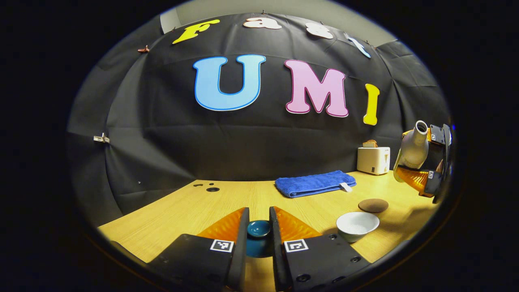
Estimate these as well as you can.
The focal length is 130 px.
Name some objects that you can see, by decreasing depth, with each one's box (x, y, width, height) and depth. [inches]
- pink letter: [285, 60, 63, 57]; 20.0 in
- blue letter: [193, 54, 73, 57]; 19.5 in
- blue towel: [275, 170, 81, 28]; 17.9 in

